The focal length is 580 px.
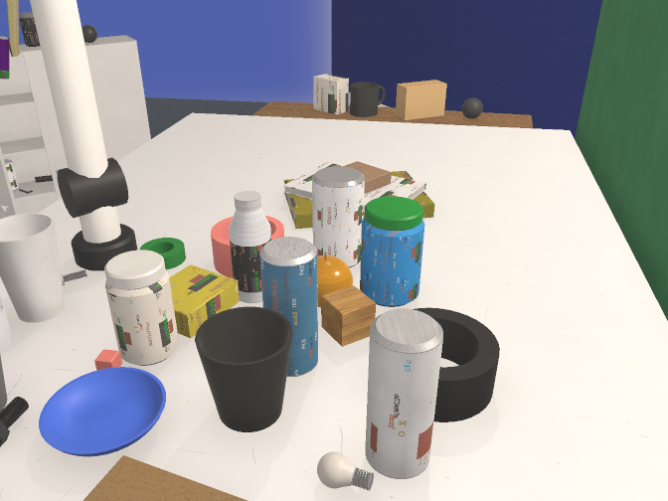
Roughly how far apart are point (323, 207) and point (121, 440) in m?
0.36

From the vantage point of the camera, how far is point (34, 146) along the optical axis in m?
2.29

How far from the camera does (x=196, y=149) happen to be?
3.966 feet

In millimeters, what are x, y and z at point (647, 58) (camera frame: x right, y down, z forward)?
(459, -282, 885)

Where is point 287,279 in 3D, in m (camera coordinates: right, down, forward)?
(-0.042, 0.026, 0.524)

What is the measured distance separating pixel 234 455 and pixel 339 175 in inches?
14.68

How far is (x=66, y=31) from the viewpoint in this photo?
0.64 meters

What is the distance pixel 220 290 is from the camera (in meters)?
0.66

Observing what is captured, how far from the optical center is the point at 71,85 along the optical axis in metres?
0.67

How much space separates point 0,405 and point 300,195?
0.53m

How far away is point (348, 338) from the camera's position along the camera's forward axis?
24.58 inches

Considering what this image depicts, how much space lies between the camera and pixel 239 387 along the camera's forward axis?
0.48 meters

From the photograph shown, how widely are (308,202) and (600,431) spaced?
526 mm

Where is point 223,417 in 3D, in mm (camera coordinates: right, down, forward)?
(-99, 148, 515)

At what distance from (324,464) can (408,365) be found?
0.11 metres

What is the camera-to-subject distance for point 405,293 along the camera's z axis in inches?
26.83

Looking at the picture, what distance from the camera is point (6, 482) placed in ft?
1.52
